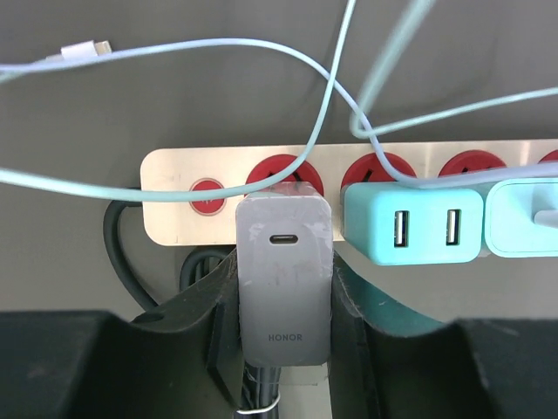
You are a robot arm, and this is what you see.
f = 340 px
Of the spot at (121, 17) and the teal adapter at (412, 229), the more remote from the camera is the spot at (121, 17).
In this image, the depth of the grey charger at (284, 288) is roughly 106 millimeters.
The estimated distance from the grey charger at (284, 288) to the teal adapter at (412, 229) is 46 millimeters.
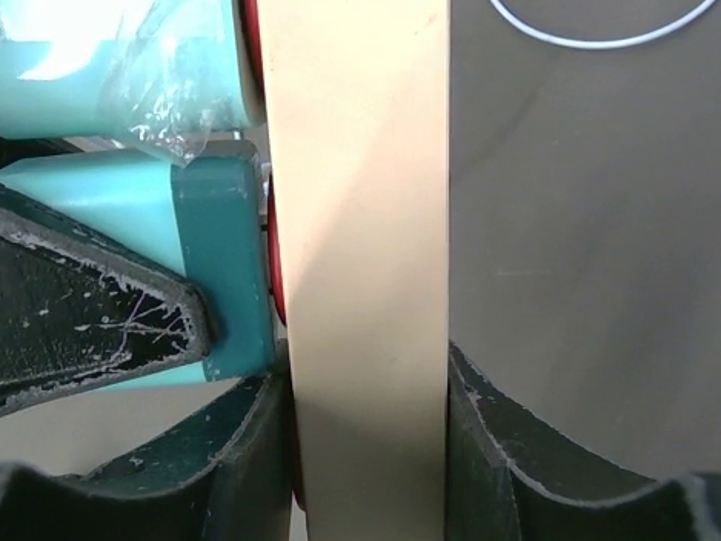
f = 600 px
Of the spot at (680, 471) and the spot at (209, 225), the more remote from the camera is the spot at (680, 471).
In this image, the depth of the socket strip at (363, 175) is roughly 96 millimeters.
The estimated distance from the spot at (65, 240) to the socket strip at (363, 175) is 45 millimeters.
